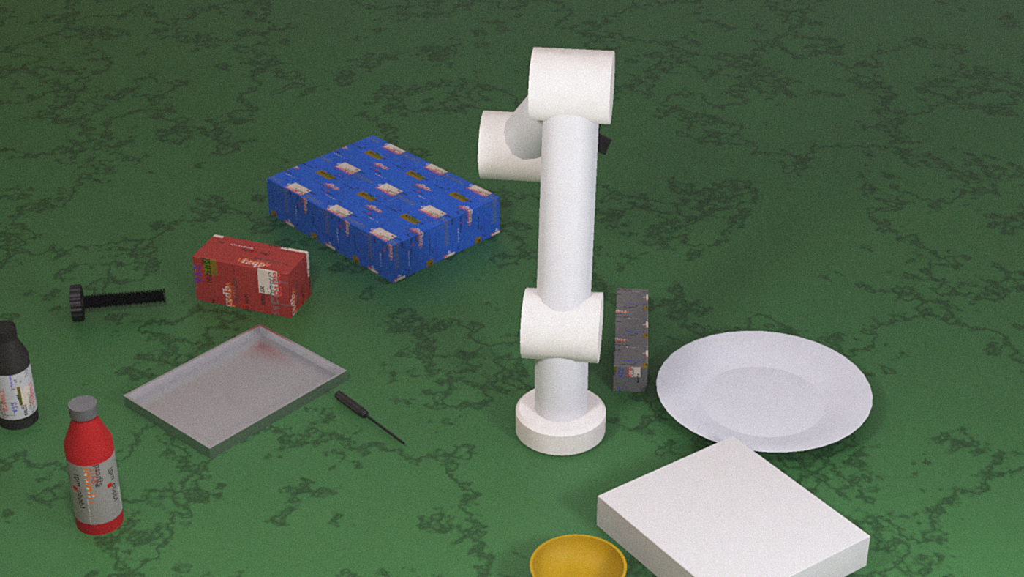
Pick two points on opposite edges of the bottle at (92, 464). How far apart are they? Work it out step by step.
True size: about 5.1 cm
Edges: (67, 468), (115, 461)
Apparent size = sqrt((115 - 67)^2 + (468 - 461)^2) = 49 px
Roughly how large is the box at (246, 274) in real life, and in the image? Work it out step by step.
True size: about 15.7 cm
Edges: (193, 265), (310, 286)
Apparent size = sqrt((310 - 193)^2 + (286 - 265)^2) = 119 px
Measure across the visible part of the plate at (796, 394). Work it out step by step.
True size: about 25.9 cm
Edges: (657, 379), (871, 403)
Apparent size = sqrt((871 - 657)^2 + (403 - 379)^2) = 215 px
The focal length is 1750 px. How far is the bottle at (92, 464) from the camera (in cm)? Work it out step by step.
Depth = focal length * true size / apparent size = 1750 * 5.1 / 49 = 182.1 cm
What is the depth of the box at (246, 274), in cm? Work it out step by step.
Depth = focal length * true size / apparent size = 1750 * 15.7 / 119 = 230.9 cm
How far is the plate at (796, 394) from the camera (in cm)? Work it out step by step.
Depth = focal length * true size / apparent size = 1750 * 25.9 / 215 = 210.8 cm
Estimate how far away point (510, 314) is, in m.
2.321
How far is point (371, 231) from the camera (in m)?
2.393
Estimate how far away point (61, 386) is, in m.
2.174
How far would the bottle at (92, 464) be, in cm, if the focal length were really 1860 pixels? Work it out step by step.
Depth = focal length * true size / apparent size = 1860 * 5.1 / 49 = 193.6 cm
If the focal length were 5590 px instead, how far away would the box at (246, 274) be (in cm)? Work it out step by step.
Depth = focal length * true size / apparent size = 5590 * 15.7 / 119 = 737.5 cm
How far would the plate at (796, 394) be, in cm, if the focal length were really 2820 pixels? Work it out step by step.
Depth = focal length * true size / apparent size = 2820 * 25.9 / 215 = 339.7 cm
